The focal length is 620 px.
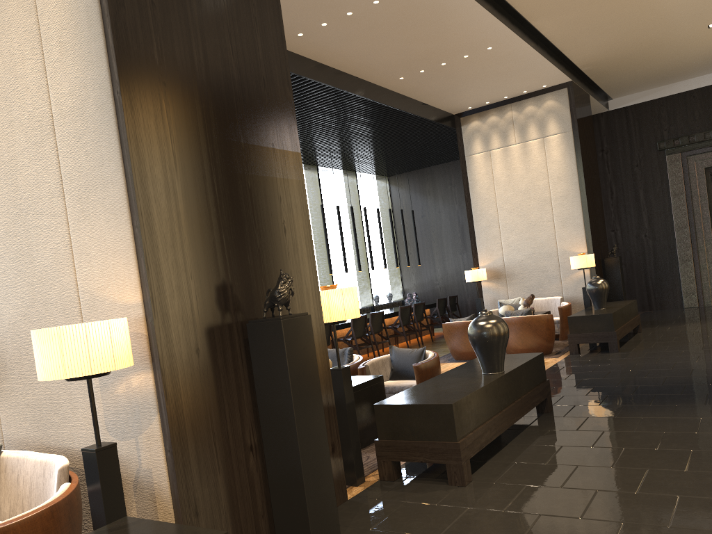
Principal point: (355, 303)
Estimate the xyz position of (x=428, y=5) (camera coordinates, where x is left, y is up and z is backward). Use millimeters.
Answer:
(-776, 3184, -6572)

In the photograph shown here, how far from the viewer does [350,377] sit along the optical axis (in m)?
4.13

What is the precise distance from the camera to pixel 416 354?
5920mm

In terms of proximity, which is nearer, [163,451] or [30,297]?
[163,451]

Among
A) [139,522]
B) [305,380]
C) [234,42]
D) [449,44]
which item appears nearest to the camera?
[139,522]

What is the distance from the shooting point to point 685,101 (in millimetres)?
11875

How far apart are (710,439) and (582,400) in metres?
1.59

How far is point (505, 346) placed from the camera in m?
4.63

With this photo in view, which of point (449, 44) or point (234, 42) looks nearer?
point (234, 42)

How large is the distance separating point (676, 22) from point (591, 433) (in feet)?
23.0

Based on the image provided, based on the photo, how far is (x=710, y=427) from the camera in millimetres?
4300

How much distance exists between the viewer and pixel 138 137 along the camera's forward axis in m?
2.78

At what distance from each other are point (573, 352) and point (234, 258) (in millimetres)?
6276

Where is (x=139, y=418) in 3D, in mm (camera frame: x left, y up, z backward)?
(1025, -547, -2914)

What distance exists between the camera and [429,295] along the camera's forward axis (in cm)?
1527

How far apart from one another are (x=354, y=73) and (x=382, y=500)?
6348mm

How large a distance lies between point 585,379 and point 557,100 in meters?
5.72

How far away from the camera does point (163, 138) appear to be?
9.51ft

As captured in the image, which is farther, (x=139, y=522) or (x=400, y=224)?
(x=400, y=224)

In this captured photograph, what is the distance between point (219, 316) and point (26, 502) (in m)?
1.36

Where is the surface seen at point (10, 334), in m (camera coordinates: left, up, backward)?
(1.94, -0.18, -3.47)

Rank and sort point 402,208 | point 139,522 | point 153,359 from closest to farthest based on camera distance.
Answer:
point 139,522
point 153,359
point 402,208

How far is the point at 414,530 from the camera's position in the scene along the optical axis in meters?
3.24
